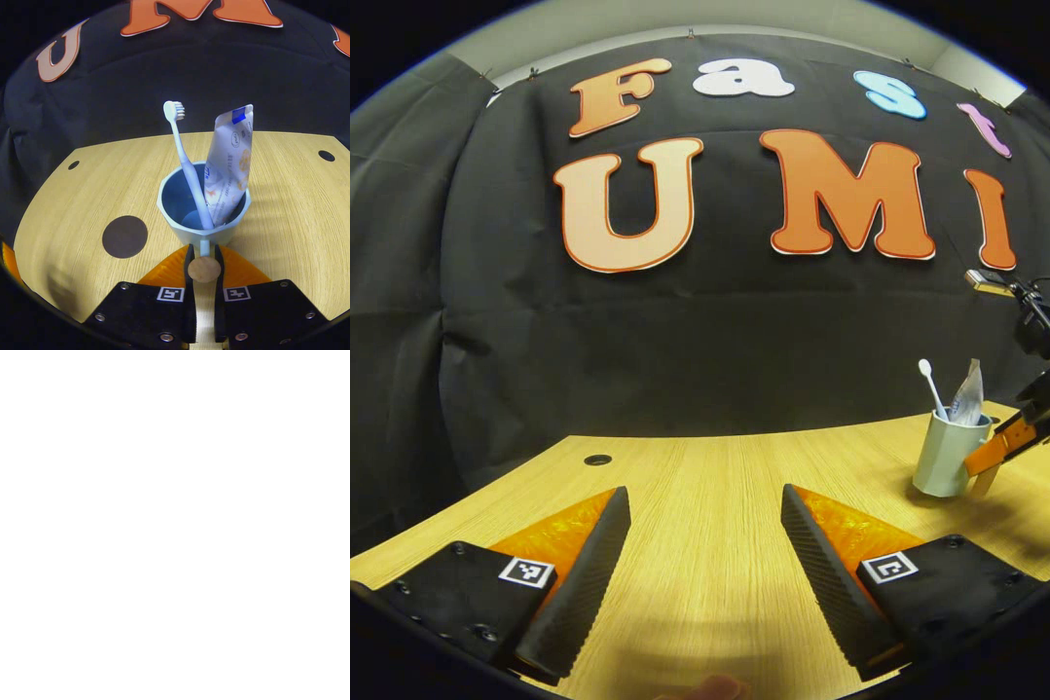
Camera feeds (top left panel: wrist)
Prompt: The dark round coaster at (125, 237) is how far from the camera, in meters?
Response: I'd estimate 0.222 meters.

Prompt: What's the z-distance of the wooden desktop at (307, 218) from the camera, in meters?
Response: The camera is 0.165 meters from the wooden desktop at (307, 218).

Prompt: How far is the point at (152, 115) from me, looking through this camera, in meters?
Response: Around 0.437 meters.

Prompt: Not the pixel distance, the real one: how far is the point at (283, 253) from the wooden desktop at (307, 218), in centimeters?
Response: It's about 7.7 centimeters.

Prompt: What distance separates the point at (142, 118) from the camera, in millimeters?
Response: Approximately 445 millimeters.

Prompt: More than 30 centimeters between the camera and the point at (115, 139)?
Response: yes

